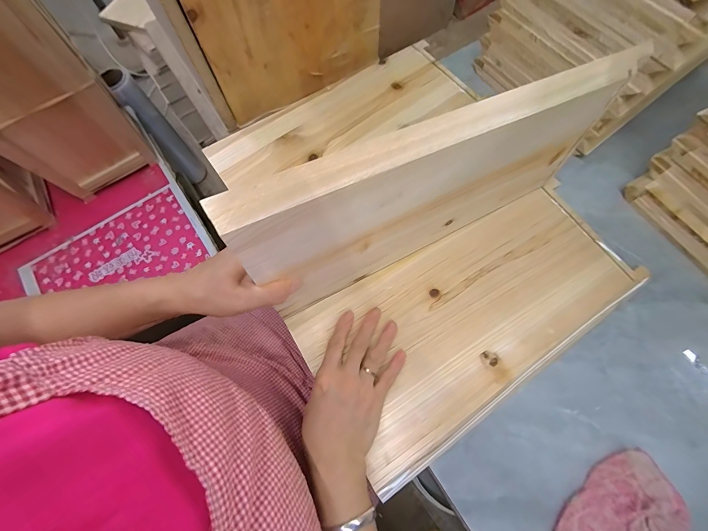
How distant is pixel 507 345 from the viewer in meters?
0.409

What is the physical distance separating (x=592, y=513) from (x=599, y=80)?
44.3 cm

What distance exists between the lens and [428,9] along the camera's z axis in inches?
23.47

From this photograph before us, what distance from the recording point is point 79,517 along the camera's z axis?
155mm

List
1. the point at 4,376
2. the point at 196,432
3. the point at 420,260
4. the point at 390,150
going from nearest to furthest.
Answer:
the point at 4,376 < the point at 196,432 < the point at 390,150 < the point at 420,260

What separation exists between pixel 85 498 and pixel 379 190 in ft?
0.875

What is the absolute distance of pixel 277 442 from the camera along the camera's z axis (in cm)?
28.3

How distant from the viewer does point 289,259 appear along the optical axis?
1.007ft

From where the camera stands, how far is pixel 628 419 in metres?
0.389

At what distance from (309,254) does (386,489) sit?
278mm

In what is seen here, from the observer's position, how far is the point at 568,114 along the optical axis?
0.333 m

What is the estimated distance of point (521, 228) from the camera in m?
0.462

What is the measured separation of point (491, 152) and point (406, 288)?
19.6 centimetres

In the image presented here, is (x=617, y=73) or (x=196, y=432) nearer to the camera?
(x=196, y=432)

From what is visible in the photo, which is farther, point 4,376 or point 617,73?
point 617,73

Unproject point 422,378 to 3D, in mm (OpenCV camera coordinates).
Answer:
(84, 139, 400)

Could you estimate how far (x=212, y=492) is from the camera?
191 millimetres

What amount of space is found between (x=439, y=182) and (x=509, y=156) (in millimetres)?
95

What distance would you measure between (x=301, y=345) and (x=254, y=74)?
420 millimetres

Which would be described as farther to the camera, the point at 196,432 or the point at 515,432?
the point at 515,432

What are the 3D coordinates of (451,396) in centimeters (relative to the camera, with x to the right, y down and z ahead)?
(11.7, 15.7, 39.1)

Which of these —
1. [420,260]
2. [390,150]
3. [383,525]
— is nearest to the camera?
[390,150]

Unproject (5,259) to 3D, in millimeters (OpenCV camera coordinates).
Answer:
(-847, -15, 792)
